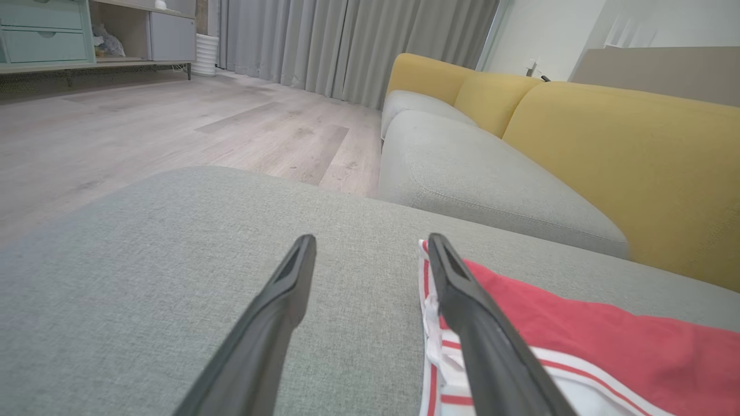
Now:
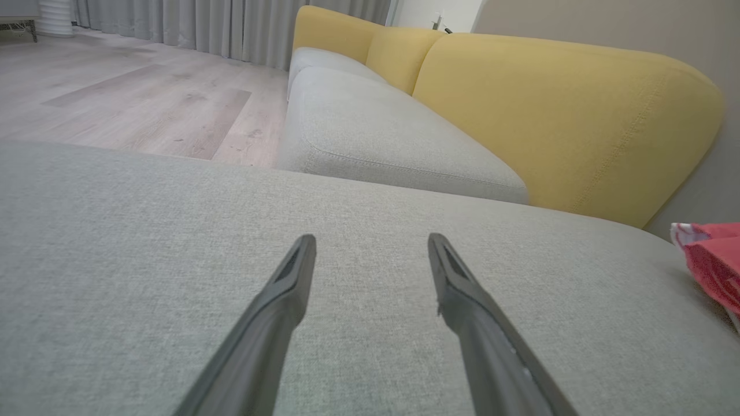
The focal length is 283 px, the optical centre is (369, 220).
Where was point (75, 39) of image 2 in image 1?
[216, 78]
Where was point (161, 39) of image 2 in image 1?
[278, 80]
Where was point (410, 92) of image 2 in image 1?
[501, 136]
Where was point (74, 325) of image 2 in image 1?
[332, 295]
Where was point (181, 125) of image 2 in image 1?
[295, 154]
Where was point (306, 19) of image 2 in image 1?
[402, 66]
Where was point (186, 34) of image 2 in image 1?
[299, 76]
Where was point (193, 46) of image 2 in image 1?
[303, 86]
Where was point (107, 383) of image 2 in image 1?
[361, 331]
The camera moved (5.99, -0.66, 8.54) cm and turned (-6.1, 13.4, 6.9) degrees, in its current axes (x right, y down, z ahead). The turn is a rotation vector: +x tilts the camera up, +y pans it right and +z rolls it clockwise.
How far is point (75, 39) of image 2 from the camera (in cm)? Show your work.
In image 1: (216, 78)
Lens distortion: too large to triangulate
Estimated depth: about 207.4 cm
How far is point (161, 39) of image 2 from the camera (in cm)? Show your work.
In image 1: (278, 80)
Lens distortion: too large to triangulate
Estimated depth: about 274.1 cm
